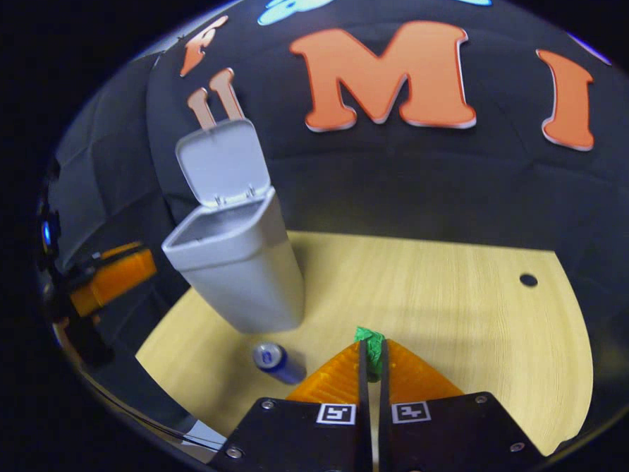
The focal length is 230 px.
Prompt: I'd like to know how much farther the point at x=294, y=160 is than the grey bin at x=237, y=264 from where the camera is. (in cm) Leave out the unit.
Response: 20.2

Prompt: What distance is the wooden desk at x=449, y=300 from the camera at? (in cm) Leave out the unit.
Response: 39.5

Prompt: How far is the point at x=267, y=233 from where the picture was taken? (in cm) Leave out the unit.
Response: 37.6

Prompt: Tell me which of the point at x=479, y=170 and the point at x=298, y=130 sits nearer to the lens.
Response: point at x=479, y=170

Prompt: Report the depth value at the point at x=496, y=145. (in cm) Leave out the unit.
Response: 31.3

Prompt: From where the camera sits, does the point at x=514, y=171 lie nearer than the point at x=364, y=202? Return a boolean.
Response: true

Prompt: Based on this photo, what's the distance between the grey bin at x=237, y=264 and the wooden desk at x=449, y=300? (in cm) Leave out the unit.
Response: 42.0

